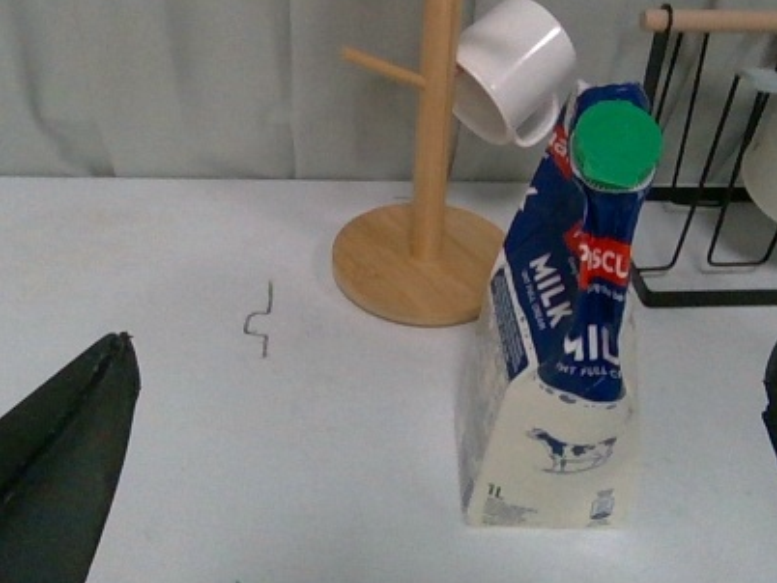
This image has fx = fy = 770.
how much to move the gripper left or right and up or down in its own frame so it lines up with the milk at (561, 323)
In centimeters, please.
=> right: 6.9 centimeters; down: 13.6 centimeters
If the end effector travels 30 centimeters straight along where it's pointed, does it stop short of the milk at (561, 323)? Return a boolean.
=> false
